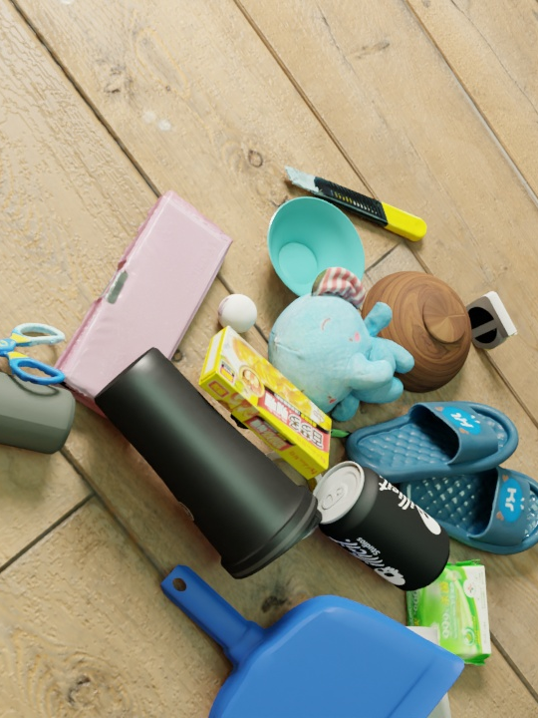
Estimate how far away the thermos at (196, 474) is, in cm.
83.1
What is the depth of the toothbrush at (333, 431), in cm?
93.0
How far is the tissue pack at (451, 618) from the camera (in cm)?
100.3
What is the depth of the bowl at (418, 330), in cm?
106.0
